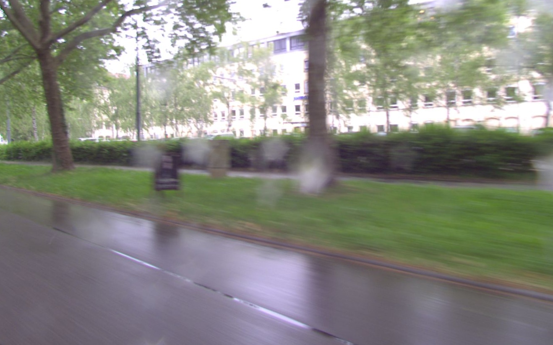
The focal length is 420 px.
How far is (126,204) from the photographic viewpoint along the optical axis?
35.4 ft

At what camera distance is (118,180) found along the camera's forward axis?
16527 mm

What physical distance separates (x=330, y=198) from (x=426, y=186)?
11.0 feet

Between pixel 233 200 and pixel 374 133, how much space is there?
681 centimetres

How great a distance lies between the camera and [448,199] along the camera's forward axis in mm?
8664

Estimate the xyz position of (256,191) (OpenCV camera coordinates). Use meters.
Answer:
(-0.55, 0.50, 11.60)

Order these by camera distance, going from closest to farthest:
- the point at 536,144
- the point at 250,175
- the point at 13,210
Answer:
the point at 13,210
the point at 536,144
the point at 250,175

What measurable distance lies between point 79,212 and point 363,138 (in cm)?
966

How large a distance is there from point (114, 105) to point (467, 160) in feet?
175

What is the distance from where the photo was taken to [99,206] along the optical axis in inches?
426

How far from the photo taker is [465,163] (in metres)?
12.8

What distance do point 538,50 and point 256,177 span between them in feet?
55.6

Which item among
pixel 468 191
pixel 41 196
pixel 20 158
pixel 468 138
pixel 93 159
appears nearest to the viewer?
pixel 468 191

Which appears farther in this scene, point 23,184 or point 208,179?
point 23,184

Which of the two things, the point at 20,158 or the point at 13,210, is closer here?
the point at 13,210

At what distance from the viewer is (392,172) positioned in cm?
1444

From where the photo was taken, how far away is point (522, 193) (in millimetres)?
8986

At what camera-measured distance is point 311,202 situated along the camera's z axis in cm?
917

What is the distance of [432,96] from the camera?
4141 cm

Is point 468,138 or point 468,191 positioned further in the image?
point 468,138

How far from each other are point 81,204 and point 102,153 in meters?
17.3

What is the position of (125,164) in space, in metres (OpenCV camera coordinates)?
(-9.26, -0.47, 25.62)

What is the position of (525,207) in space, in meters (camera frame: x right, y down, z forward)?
(4.55, 0.61, 7.76)
